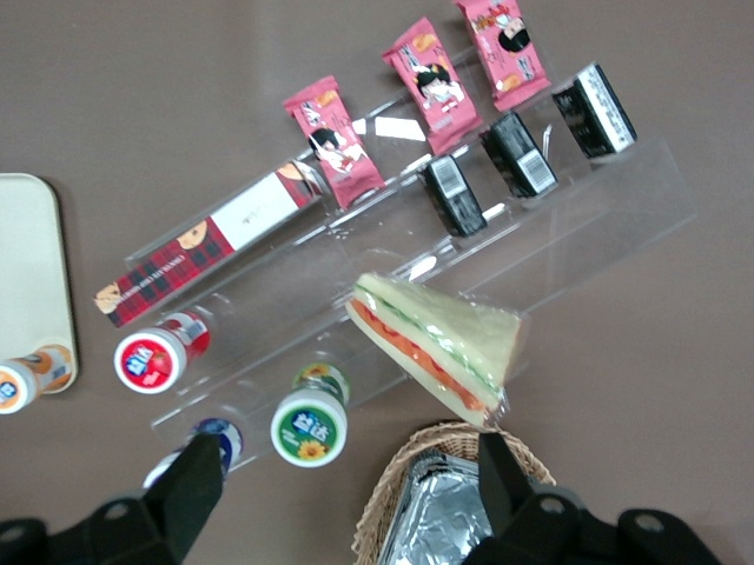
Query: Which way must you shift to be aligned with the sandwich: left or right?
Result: right
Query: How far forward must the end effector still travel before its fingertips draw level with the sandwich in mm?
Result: around 164 mm
